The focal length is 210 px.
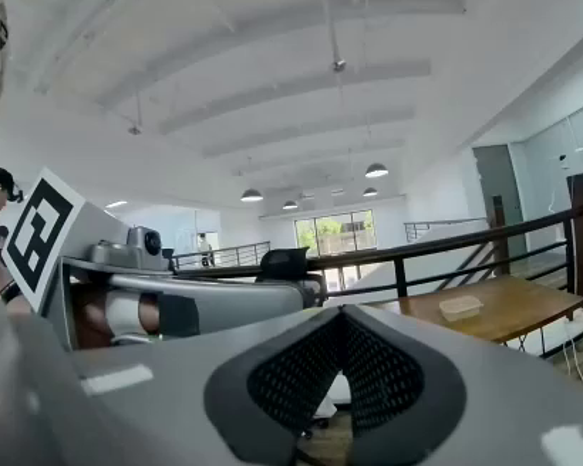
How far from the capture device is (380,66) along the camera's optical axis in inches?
113.45

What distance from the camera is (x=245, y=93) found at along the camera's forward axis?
3621mm

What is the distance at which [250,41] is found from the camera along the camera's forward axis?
2.181 meters

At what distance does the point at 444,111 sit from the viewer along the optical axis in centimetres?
276.9

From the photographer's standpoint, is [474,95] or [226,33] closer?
[474,95]

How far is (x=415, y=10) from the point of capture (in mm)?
1499

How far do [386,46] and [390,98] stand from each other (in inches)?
57.30

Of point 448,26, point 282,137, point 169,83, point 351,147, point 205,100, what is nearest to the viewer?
point 448,26

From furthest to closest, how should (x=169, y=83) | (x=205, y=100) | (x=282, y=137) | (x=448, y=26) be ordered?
(x=282, y=137), (x=205, y=100), (x=169, y=83), (x=448, y=26)

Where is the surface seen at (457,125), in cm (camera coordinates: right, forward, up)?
(258.5, 247.0, 169.0)

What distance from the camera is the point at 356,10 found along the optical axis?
67.89 inches

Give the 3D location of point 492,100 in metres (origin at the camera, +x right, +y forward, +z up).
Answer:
(2.287, 1.488, 1.529)

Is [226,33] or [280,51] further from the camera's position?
[280,51]

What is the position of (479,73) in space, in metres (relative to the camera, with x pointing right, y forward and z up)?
(2.244, 1.527, 1.968)

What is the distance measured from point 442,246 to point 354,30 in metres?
3.180

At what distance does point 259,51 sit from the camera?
8.689 feet

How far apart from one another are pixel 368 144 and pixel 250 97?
3.547 metres

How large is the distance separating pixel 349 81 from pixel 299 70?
93.4 centimetres

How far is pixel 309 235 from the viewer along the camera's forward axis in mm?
7831

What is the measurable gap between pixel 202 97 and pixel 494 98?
473.0 centimetres

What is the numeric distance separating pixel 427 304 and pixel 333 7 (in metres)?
3.254

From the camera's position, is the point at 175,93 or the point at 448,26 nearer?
the point at 448,26

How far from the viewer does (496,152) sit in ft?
9.609
